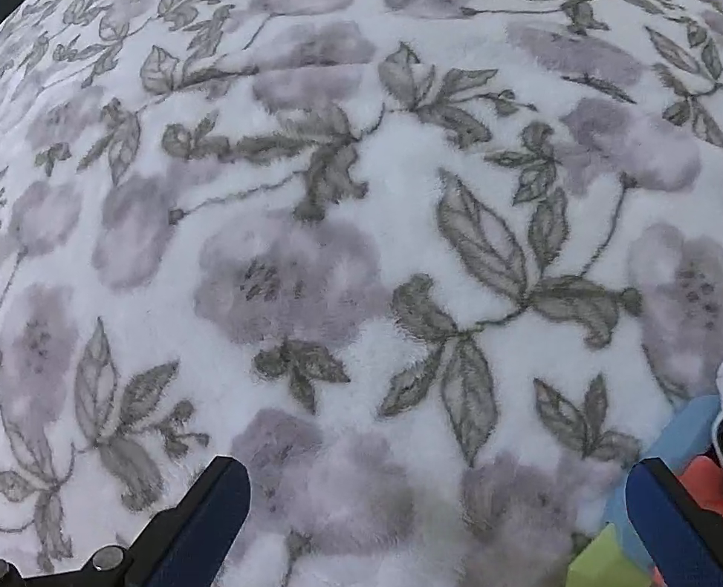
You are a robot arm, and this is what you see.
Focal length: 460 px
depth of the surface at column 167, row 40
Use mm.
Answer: 243mm
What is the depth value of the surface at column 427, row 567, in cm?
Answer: 13cm
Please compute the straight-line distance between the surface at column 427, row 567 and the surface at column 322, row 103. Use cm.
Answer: 20cm
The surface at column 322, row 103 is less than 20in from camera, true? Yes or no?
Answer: yes
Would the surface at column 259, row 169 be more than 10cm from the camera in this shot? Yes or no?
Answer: yes
